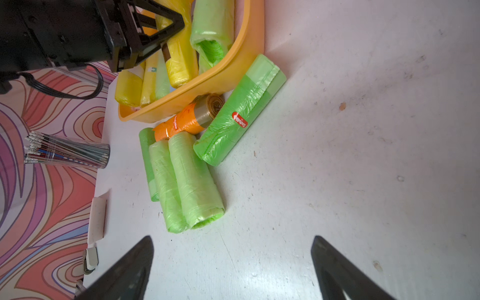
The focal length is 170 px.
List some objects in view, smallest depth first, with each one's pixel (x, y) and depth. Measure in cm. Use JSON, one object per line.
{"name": "green plastic bag roll", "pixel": [212, 35], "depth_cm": 18.7}
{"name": "green plastic bag roll", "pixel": [263, 79], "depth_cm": 19.7}
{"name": "green plastic bag roll", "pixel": [202, 204], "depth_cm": 22.3}
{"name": "orange plastic bin", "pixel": [224, 77], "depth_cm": 22.4}
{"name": "orange plastic bag roll", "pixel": [196, 117], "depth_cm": 26.4}
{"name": "green plastic bag roll", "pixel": [167, 189], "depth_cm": 27.0}
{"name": "green plastic bag roll", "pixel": [162, 86], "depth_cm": 33.3}
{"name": "green plastic bag roll", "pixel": [147, 138], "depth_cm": 35.8}

